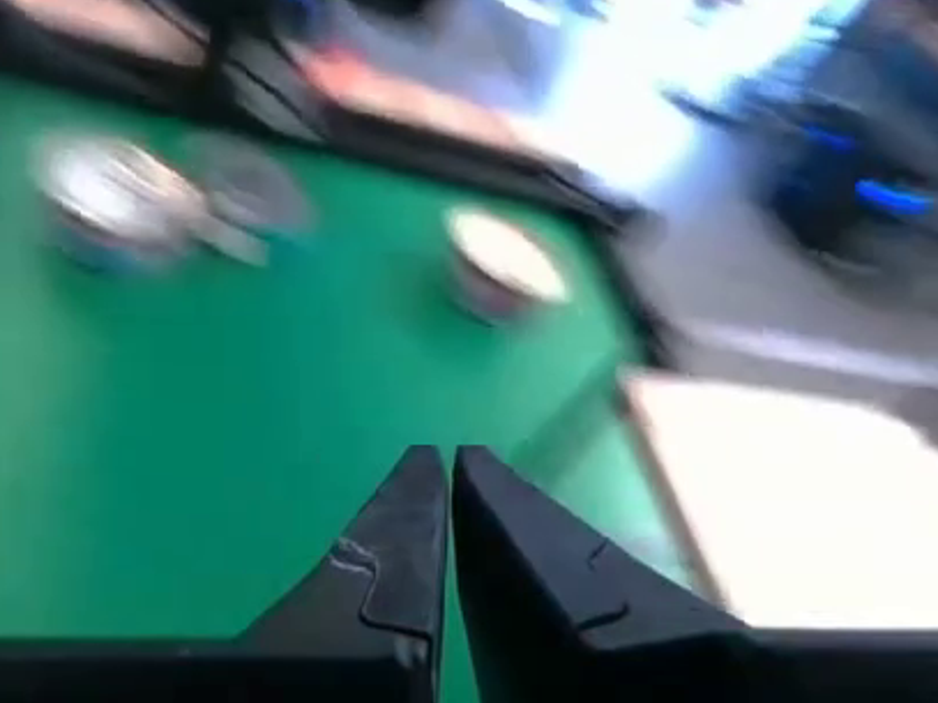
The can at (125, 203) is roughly 10 cm across.
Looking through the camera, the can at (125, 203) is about 44 cm away.
